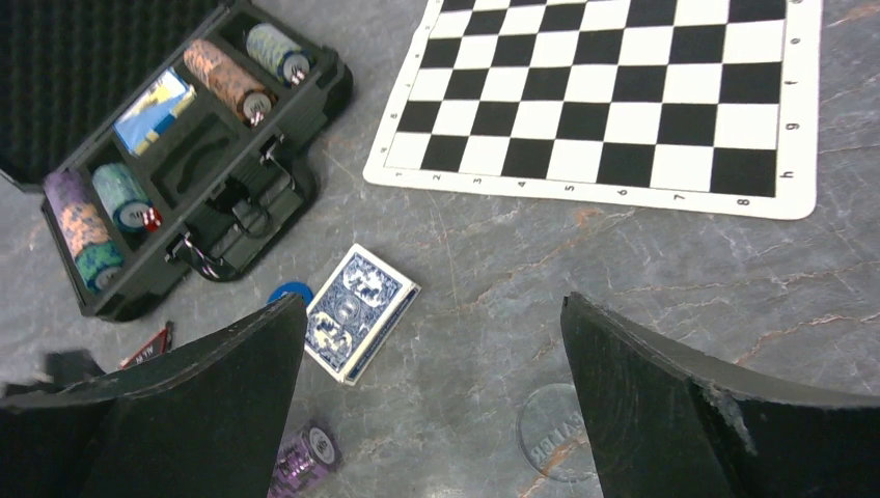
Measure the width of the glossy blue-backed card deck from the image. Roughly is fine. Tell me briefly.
Something like 88 millimeters.

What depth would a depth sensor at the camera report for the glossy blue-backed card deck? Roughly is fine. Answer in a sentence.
The camera is 341 millimeters from the glossy blue-backed card deck.

